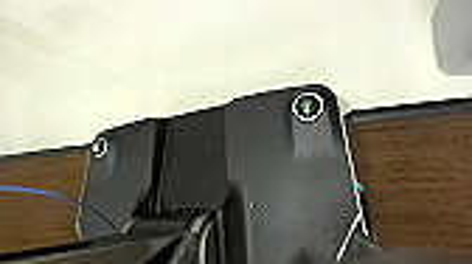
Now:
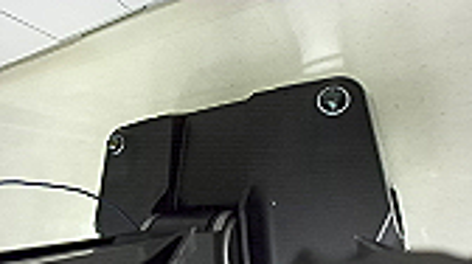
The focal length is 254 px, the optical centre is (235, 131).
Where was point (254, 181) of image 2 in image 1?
[232, 184]
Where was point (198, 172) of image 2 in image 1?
[179, 175]
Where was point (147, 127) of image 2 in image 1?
[131, 130]
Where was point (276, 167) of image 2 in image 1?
[253, 170]
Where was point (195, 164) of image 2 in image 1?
[177, 167]
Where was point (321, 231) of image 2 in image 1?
[295, 233]
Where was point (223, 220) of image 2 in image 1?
[200, 223]
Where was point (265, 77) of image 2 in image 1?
[249, 80]
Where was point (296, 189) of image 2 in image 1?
[272, 192]
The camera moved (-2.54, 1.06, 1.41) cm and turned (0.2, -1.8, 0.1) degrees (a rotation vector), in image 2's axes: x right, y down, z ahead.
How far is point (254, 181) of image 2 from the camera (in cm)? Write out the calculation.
Same point in image 1: (232, 184)
Lens distortion: small
Corrected for the turn = (232, 184) rotated by (-0.2, 1.8, -0.1) degrees = (240, 185)
Disparity in x = 240 - 254 = -14 px
Pixels from centre = 240 - 235 = 5 px
Depth = (focal length × move right - pixels from centre × move ahead) / disparity = (254 × (-2.54) - 5 × 1.41) / (-14) = (-645.16 - 7.05) / (-14) = -652.21 / (-14) = 46.6 cm
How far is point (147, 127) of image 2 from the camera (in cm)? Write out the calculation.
Same point in image 1: (131, 130)
Lens distortion: small
Corrected for the turn = (131, 130) rotated by (-0.2, 1.8, -0.1) degrees = (140, 131)
Disparity in x = 140 - 147 = -7 px, too small to triangulate
Estimated depth ≈ 64.3 cm
